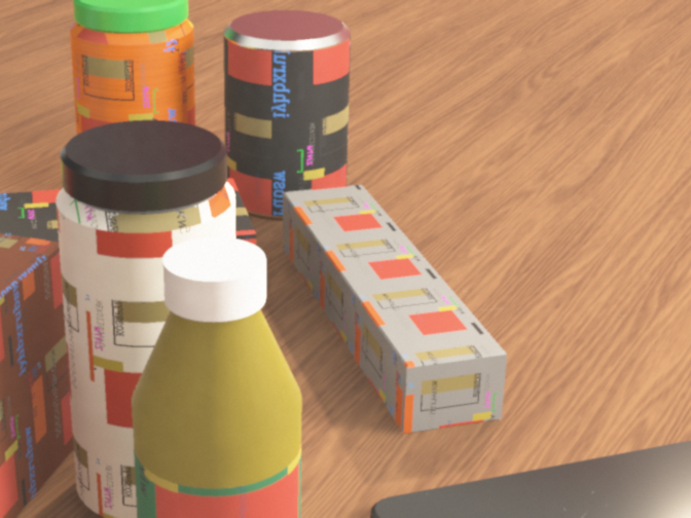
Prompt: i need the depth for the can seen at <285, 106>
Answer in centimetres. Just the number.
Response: 77.5

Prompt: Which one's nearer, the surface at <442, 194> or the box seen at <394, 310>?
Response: box seen at <394, 310>

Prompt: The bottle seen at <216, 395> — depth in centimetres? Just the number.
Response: 39.5

